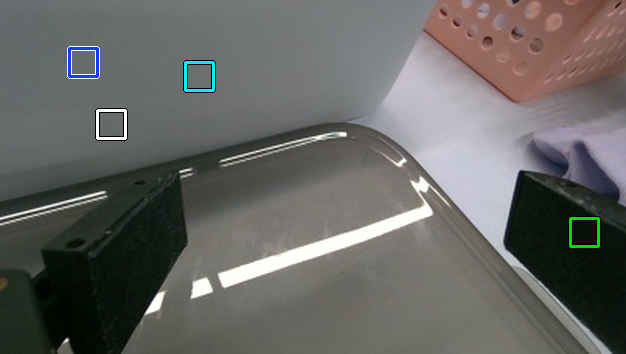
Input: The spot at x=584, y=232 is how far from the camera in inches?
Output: 2.8 in
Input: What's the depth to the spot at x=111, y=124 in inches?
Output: 4.2 in
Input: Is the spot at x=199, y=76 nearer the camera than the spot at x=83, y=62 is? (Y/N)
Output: N
